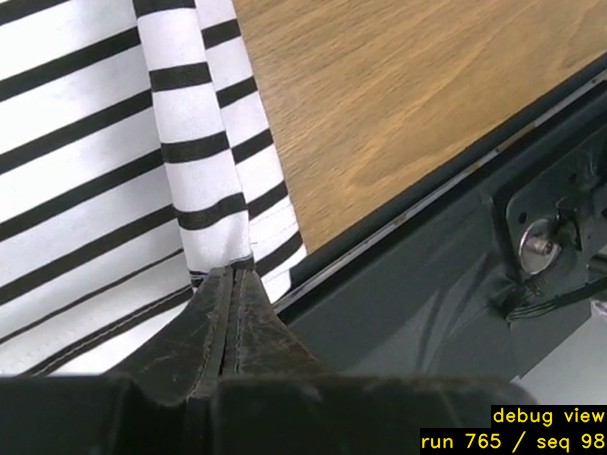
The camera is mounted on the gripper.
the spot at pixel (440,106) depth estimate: 23.9 cm.
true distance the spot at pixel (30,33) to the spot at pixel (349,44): 11.5 cm.
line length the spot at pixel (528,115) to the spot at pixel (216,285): 21.0 cm.
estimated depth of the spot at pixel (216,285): 12.7 cm.
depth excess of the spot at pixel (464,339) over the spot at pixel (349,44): 7.6 cm.
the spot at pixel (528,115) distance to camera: 27.4 cm.
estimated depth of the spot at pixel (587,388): 36.2 cm.
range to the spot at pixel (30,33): 14.3 cm.
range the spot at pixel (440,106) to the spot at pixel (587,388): 23.5 cm.
